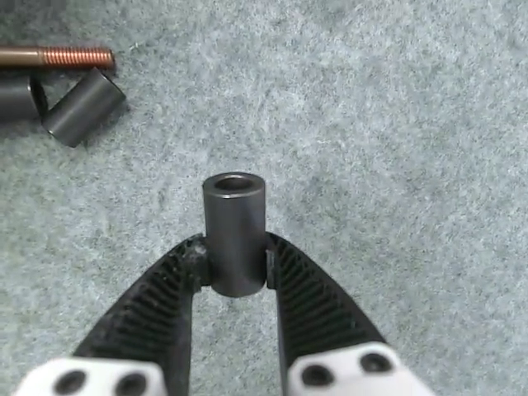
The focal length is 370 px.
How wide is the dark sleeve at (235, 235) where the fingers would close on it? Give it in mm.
19mm.
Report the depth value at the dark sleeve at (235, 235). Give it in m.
0.111m.
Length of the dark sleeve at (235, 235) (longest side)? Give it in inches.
1.6in.
